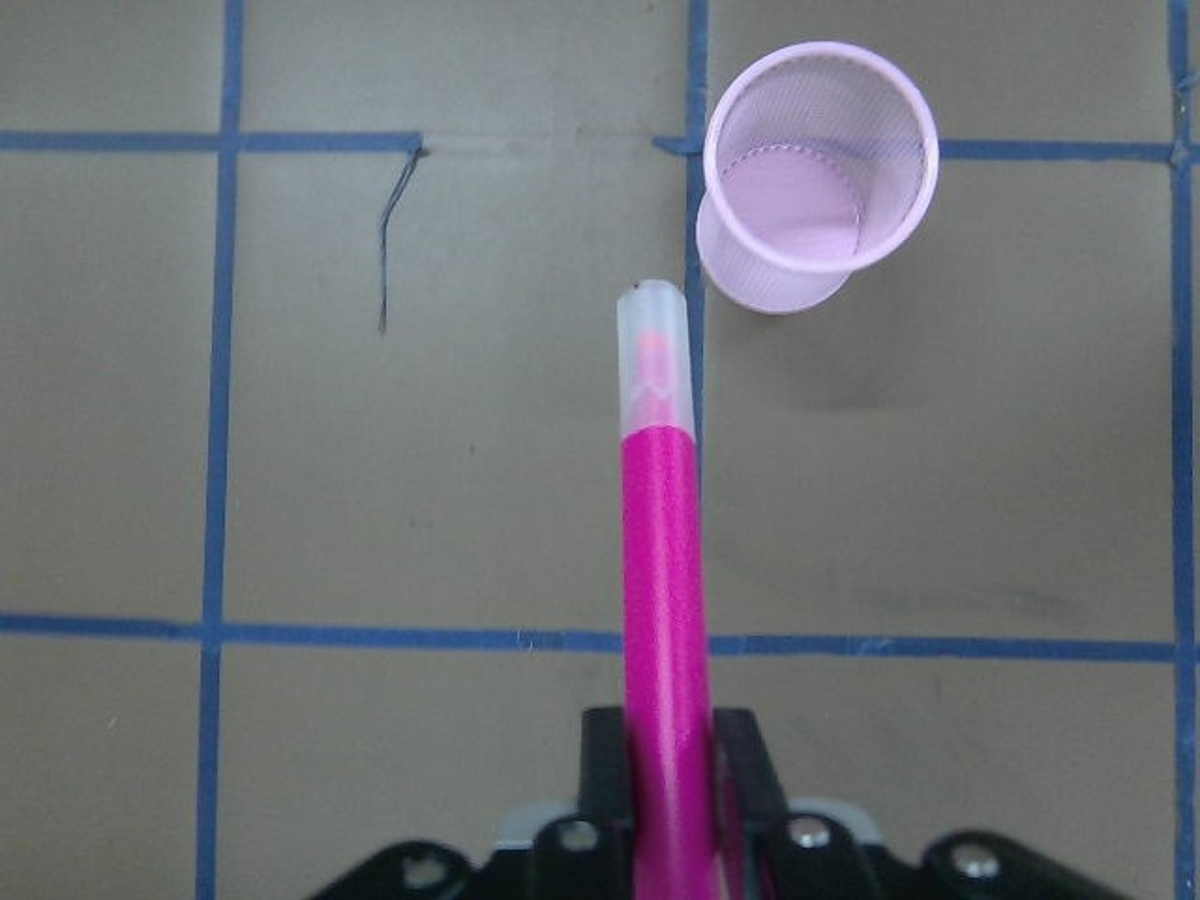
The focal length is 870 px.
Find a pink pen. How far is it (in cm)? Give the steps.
Location: (668, 717)
Endpoints: (625, 592), (702, 589)
Span in the image = √((702 - 625)² + (592 - 589)²) = 77 px
True span ≈ 1.4 cm
Depth = focal length × true span / span in the image = 870 × 1.4 / 77 = 15.8 cm
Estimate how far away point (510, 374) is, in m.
0.437
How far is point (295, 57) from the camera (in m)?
0.447
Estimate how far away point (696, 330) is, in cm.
43.5
